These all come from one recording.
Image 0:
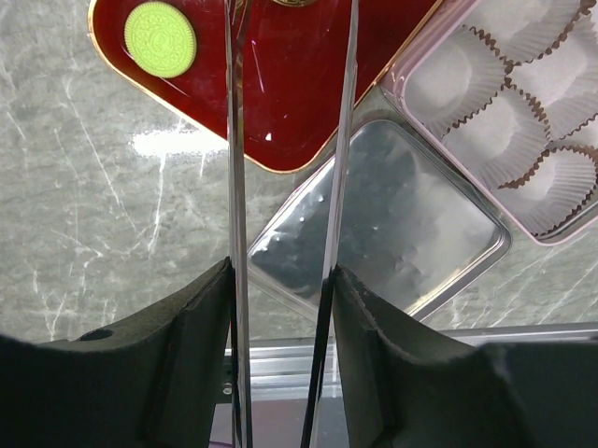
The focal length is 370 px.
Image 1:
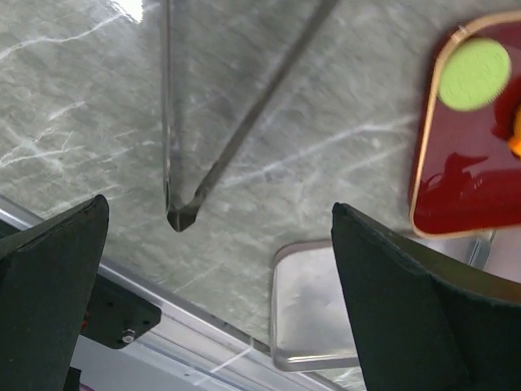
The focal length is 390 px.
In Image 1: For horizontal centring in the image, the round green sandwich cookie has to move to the left.
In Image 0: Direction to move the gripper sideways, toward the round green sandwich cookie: left.
